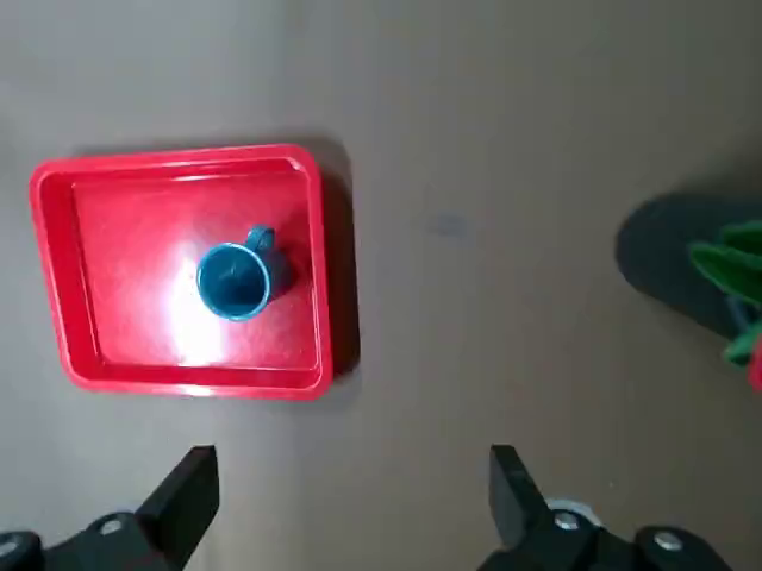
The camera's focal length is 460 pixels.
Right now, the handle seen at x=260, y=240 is 0.32m from the gripper tips.
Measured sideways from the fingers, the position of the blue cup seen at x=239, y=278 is 0.15m left.
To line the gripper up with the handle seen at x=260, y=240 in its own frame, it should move 0.11m left and 0.07m up.
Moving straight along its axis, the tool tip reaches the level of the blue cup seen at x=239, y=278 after 0.34m.
